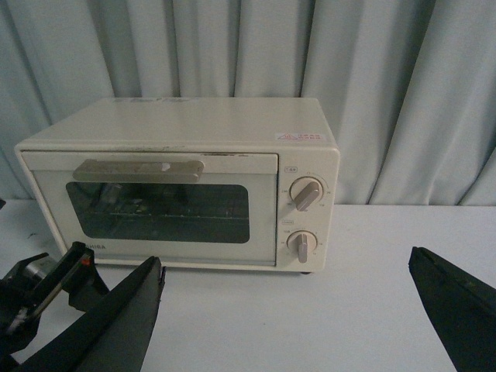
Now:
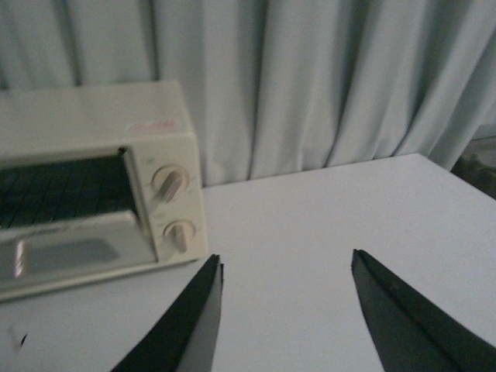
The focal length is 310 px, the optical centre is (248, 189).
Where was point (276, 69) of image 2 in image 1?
[422, 94]
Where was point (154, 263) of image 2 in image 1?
[271, 267]
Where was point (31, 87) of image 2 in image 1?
[196, 95]
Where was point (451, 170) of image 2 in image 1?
out of view
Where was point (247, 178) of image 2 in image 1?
[367, 202]
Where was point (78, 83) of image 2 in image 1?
[232, 94]
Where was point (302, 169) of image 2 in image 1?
[430, 203]
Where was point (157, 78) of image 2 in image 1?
[300, 95]
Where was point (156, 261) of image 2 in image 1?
[274, 265]
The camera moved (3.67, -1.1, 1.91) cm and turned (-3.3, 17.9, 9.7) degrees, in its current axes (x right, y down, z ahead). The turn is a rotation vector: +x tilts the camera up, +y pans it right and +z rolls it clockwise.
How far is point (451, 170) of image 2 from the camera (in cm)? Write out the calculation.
Same point in image 1: out of view, so can't triangulate
Depth by eye ≈ 74.3 cm
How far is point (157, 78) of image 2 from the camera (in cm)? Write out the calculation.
Same point in image 1: (300, 95)
Lens distortion: small
Without the rotation = (300, 95) rotated by (3.3, -17.9, -9.7) degrees = (184, 75)
Shift in x = 184 - 157 = 27 px
Pixels from centre = 184 - 248 = -64 px
Depth = (focal length × move right - pixels from centre × move ahead) / shift = (310 × 3.67 - (-64) × 1.91) / 27 = (1137.7 - (-122.24)) / 27 = 1259.94 / 27 = 46.7 cm
